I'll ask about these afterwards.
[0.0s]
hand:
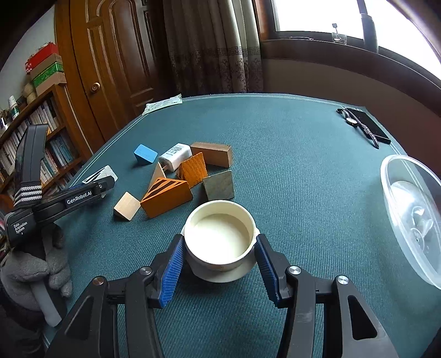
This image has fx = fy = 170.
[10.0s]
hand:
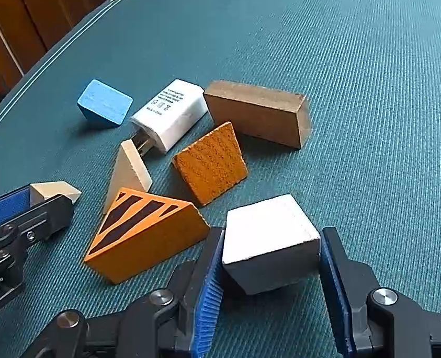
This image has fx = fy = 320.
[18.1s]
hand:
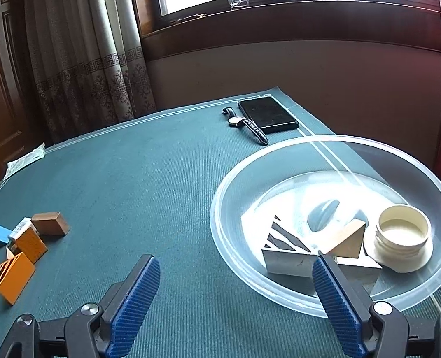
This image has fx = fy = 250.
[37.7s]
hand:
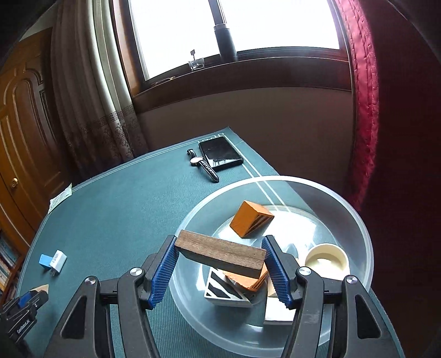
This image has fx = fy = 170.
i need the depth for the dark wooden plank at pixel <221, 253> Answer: Around 100 millimetres.
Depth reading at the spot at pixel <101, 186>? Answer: Around 427 millimetres.
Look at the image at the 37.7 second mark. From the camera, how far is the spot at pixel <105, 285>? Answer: Around 64 millimetres.
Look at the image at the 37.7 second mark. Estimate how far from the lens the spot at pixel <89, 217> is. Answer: Around 316 millimetres.
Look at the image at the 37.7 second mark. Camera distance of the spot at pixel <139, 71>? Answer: Around 689 millimetres.
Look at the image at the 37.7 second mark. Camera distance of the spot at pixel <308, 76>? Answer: Around 416 millimetres.
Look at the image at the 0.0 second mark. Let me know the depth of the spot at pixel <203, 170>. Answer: Around 210 millimetres.
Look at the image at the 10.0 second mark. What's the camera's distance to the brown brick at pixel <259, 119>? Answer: Around 170 millimetres.
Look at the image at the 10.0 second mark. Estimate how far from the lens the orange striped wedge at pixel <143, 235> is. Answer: Around 135 millimetres.
